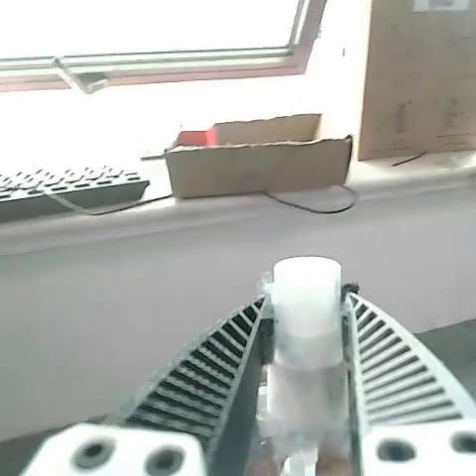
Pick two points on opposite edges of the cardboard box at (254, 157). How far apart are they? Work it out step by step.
Physical size: about 17.8 cm
Opposite edges: (168, 166), (351, 147)
Apparent size = sqrt((351 - 168)^2 + (166 - 147)^2) = 184 px
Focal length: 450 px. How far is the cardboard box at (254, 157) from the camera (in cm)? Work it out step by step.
Depth = focal length * physical size / apparent size = 450 * 17.8 / 184 = 43.5 cm
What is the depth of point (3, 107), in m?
0.765
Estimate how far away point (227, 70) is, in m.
0.833
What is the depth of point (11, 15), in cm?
68.1
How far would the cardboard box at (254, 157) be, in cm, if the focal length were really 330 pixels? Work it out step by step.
Depth = focal length * physical size / apparent size = 330 * 17.8 / 184 = 31.9 cm
